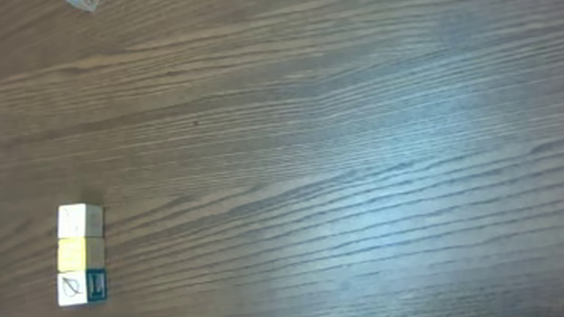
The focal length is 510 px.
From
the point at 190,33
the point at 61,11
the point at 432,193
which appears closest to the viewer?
the point at 432,193

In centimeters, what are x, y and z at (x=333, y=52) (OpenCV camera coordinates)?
(4.6, -9.6, 45.8)

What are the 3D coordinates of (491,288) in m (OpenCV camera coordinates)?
(0.160, 0.099, 0.386)

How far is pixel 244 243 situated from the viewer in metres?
0.448

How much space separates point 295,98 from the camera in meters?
0.460

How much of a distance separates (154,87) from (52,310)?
0.244 m

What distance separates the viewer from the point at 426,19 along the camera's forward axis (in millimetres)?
440

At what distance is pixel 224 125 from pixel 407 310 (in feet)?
0.750

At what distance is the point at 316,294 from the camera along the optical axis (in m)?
0.422

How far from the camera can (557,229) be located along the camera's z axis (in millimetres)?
382

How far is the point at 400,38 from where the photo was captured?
44.3 cm

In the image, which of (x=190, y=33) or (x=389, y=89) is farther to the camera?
(x=190, y=33)

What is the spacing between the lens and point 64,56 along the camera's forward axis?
21.40 inches

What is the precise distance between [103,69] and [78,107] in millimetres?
49

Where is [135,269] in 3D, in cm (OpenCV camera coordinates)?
(-13.9, 10.6, 47.3)

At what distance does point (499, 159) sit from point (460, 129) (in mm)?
38

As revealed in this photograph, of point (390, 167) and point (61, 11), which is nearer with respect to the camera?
point (390, 167)

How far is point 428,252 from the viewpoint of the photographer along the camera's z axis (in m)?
0.404

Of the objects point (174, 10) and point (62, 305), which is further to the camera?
point (174, 10)

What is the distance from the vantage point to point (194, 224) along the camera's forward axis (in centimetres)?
46.5

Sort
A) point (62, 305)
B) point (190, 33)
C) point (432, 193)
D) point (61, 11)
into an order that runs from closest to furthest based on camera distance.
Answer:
point (432, 193) < point (62, 305) < point (190, 33) < point (61, 11)

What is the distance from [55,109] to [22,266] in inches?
6.60

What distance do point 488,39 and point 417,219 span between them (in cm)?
16.1
